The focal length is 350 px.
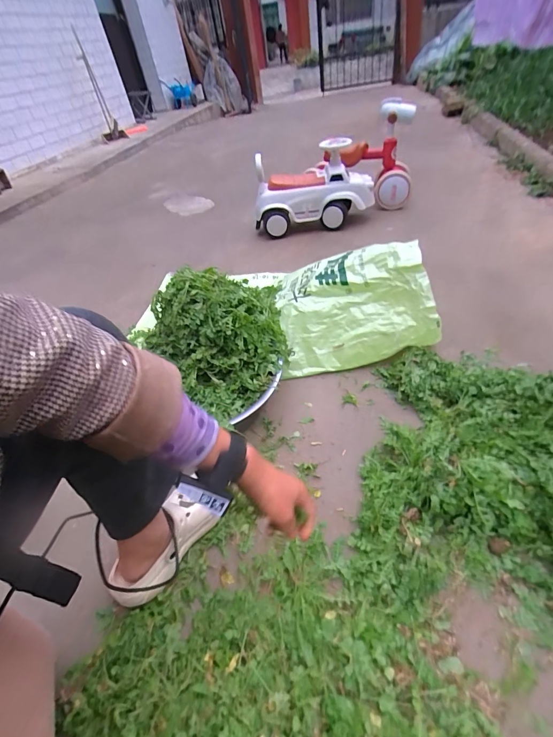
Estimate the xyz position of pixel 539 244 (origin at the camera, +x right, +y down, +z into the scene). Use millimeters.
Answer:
(990, -467, 1320)

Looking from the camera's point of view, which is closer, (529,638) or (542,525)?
(529,638)

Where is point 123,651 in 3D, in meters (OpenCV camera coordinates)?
(-0.223, 0.412, 0.510)

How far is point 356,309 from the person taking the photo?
891 millimetres

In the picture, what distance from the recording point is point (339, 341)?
2.992 ft

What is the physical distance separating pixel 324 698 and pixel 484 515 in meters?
0.349

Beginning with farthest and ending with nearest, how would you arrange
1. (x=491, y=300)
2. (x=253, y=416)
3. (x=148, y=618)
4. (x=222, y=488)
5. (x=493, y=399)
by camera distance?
(x=491, y=300) > (x=253, y=416) > (x=493, y=399) > (x=148, y=618) > (x=222, y=488)

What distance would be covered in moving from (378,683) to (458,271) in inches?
52.66

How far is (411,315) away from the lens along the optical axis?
840 mm

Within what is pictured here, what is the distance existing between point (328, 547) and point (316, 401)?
0.352 m

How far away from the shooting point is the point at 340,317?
89.8 centimetres

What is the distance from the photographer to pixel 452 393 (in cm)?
77.7

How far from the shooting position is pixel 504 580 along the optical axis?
1.775 ft

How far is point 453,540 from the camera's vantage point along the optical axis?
0.587 m

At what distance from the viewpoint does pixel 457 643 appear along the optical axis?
49.5cm

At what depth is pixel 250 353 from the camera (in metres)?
0.780

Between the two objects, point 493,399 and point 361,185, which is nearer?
point 493,399

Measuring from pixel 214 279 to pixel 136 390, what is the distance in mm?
483

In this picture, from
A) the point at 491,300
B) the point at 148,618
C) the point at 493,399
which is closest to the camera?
the point at 148,618

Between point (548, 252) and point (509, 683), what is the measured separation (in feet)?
4.453

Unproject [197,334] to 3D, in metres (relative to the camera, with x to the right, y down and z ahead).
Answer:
(-0.168, -0.073, 0.745)

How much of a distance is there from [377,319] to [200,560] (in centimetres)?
65.4

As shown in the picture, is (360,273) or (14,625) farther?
(360,273)
